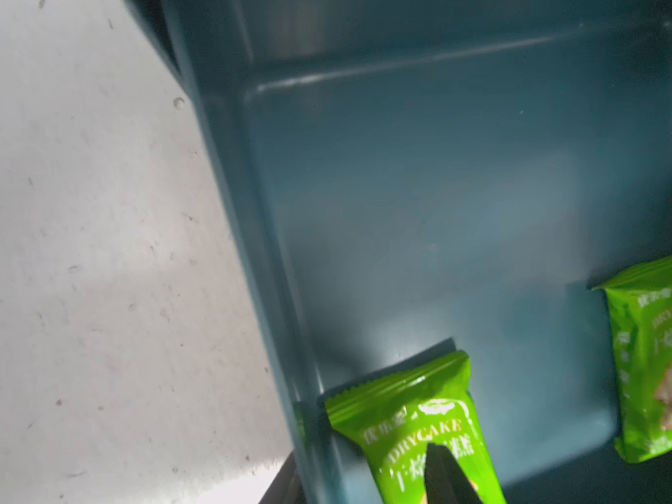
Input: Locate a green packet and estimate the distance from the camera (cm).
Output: (416, 421), 12 centimetres
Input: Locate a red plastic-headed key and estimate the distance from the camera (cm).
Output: I can't answer that: there isn't a red plastic-headed key in the photo.
